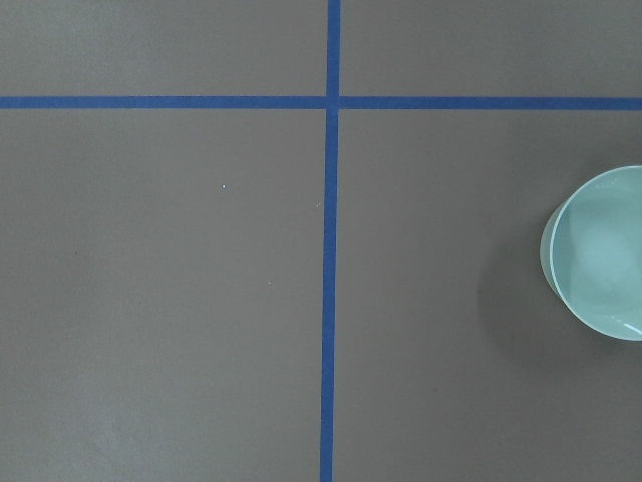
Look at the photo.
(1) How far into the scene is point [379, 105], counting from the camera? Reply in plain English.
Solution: Roughly 14.5 inches.
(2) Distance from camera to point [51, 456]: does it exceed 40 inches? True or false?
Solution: false
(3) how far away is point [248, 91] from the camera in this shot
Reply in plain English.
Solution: It's 14.7 inches away.
